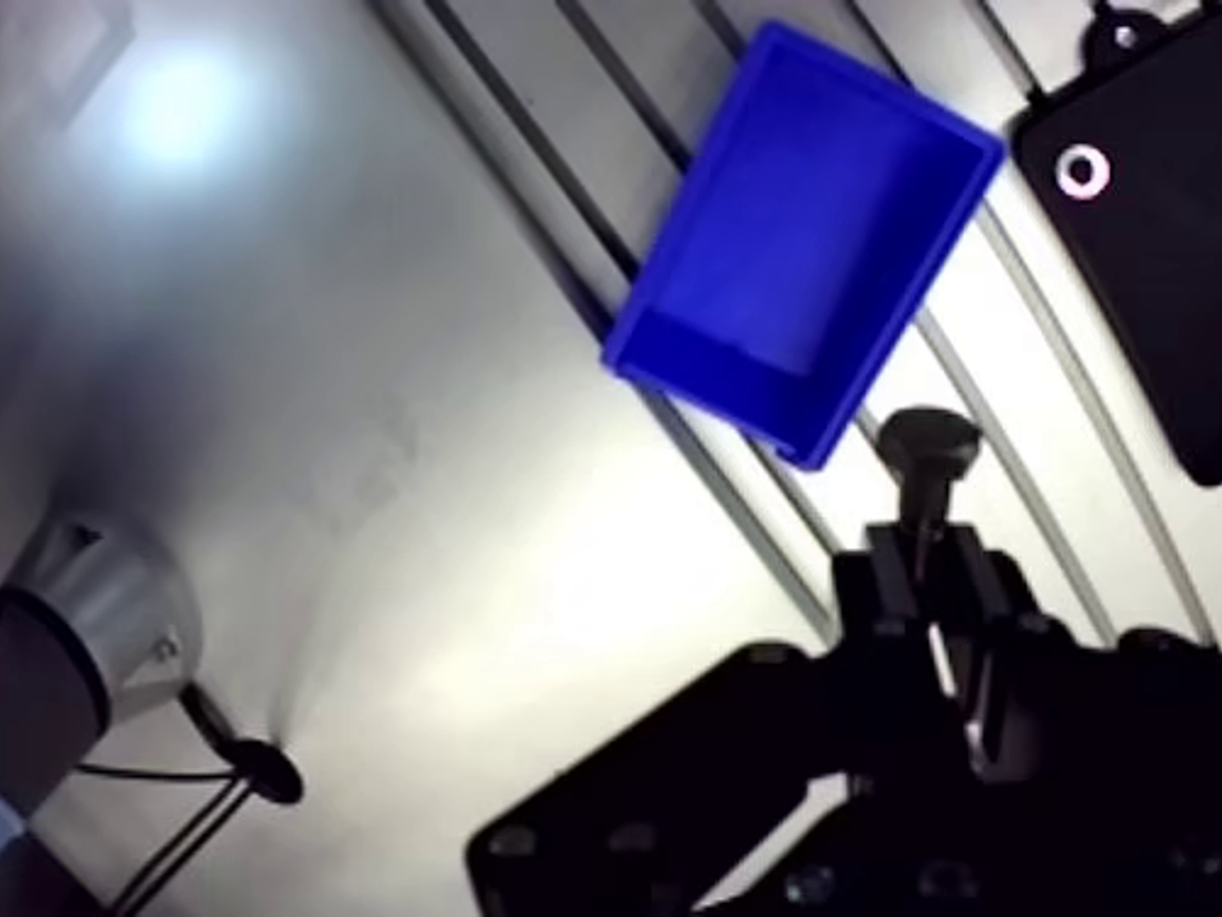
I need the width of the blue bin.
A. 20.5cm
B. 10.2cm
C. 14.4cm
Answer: B.
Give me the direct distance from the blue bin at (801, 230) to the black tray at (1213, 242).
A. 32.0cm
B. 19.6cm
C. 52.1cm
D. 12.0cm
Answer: B.
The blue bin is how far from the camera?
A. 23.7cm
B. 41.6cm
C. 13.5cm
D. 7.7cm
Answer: B.
